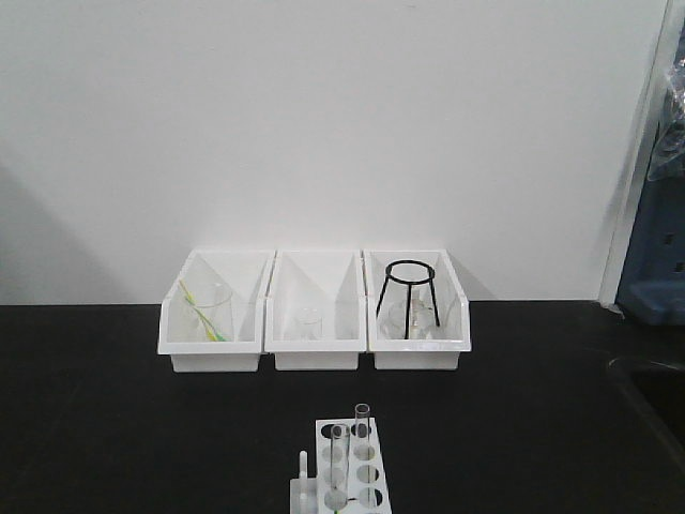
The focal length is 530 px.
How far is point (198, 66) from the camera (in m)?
0.848
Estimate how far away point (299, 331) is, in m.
0.913
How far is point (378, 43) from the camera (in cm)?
83.7
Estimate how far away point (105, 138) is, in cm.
89.7
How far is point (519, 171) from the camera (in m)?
0.929
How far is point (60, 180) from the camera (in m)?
0.920
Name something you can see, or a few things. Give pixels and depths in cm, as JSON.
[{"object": "black wire tripod stand", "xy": [410, 271], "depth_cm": 98.3}, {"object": "clear flask in right bin", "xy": [409, 317], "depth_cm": 89.6}, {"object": "blue grey pegboard drying rack", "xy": [653, 288], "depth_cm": 97.5}, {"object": "yellow green stirring rod", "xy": [212, 330], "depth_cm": 90.6}]
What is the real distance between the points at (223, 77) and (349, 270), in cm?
39.9
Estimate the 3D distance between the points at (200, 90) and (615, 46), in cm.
67.2
